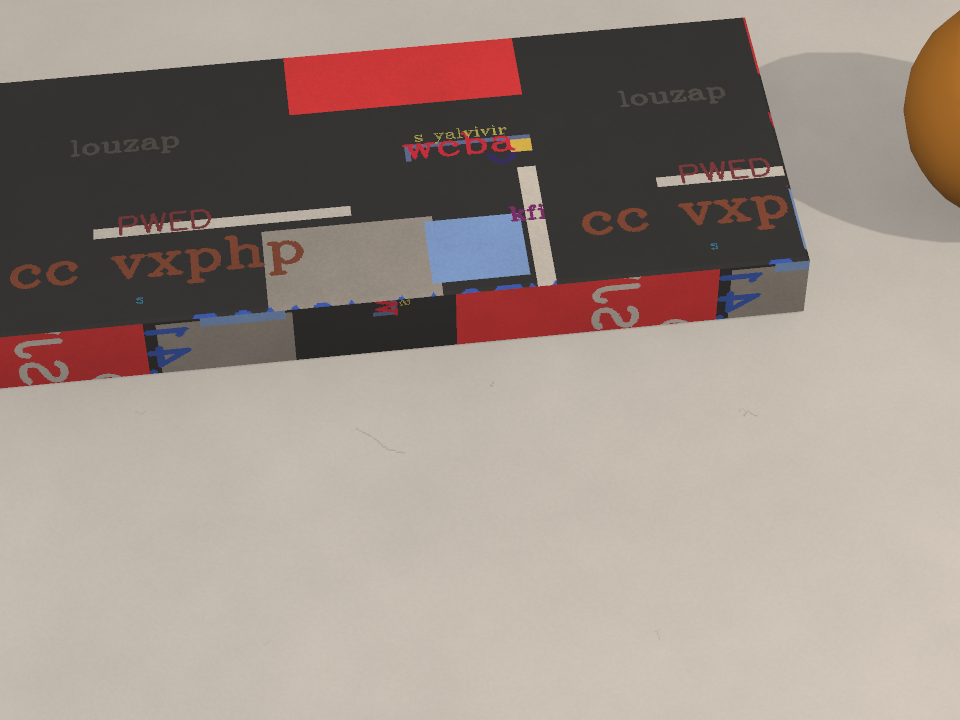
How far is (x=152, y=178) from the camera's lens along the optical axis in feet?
2.28

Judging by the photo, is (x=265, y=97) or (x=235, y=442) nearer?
(x=235, y=442)

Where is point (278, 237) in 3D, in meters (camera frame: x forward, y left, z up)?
(0.683, 0.050, 0.031)

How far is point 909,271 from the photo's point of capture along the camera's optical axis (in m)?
0.70

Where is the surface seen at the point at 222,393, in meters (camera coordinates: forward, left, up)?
(0.677, 0.064, -0.008)

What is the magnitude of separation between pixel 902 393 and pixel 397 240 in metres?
0.13

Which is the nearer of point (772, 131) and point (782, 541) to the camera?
point (782, 541)

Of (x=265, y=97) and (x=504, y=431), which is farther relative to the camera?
(x=265, y=97)

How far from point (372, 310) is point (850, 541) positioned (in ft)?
0.42

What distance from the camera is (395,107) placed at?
2.336 feet

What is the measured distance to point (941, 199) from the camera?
0.72m

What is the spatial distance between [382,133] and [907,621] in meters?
0.19

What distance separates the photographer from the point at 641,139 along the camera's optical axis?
0.70 metres

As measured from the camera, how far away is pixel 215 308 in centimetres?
66.8

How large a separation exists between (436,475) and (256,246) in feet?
0.25

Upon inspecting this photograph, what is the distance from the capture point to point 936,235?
70.9 centimetres

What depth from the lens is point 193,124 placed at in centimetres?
70.8

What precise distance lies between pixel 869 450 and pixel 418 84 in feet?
0.51

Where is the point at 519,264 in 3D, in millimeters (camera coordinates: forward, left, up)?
(676, -10, 24)

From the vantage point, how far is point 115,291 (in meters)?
0.67

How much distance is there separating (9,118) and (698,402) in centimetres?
19.4
